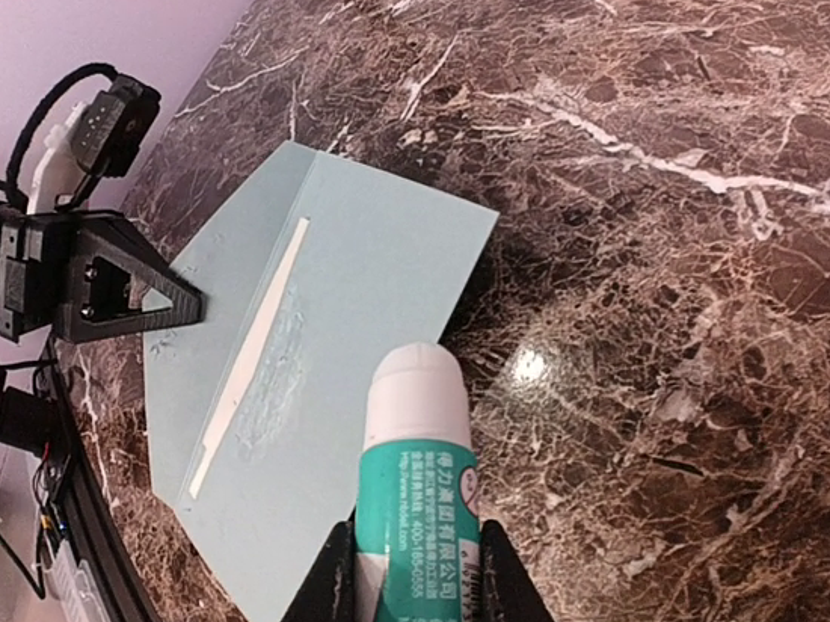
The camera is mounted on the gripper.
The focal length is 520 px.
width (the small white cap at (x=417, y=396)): 2.0 cm
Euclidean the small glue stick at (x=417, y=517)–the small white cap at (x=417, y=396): 2.4 cm
